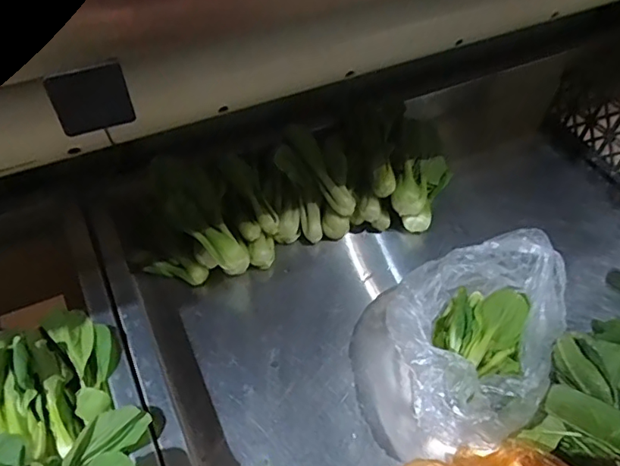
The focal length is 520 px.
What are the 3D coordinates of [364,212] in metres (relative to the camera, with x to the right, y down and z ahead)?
(0.079, -0.029, 0.759)

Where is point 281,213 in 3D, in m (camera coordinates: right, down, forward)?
(-0.042, -0.029, 0.774)

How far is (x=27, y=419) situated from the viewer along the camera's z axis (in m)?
0.53

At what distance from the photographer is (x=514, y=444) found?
0.56 metres

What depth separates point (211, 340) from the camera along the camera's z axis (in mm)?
666

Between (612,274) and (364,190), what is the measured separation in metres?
0.39

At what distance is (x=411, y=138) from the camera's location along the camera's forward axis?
82.2 centimetres

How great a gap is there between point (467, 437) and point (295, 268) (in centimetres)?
32.8

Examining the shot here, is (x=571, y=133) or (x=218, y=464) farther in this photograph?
(x=571, y=133)

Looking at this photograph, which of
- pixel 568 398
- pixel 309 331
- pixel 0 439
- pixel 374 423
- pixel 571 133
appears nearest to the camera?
pixel 0 439

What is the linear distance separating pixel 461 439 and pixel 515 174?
1.624ft

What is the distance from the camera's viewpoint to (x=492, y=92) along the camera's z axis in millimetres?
1004

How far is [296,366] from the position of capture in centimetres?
65.2

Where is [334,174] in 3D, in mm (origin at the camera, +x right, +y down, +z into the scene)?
(36, -87, 765)

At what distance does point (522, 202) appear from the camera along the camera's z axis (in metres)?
0.85

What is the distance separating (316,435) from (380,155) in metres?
0.39

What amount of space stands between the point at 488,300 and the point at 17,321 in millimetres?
601

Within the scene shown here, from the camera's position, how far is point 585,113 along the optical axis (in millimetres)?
896

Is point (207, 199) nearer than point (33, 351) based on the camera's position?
No

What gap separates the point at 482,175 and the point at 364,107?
245 millimetres

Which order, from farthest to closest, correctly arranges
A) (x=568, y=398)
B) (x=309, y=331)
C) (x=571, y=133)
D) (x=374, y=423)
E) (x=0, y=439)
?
(x=571, y=133)
(x=309, y=331)
(x=374, y=423)
(x=568, y=398)
(x=0, y=439)

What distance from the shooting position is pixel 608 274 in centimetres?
76.3

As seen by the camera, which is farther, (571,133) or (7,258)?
(571,133)
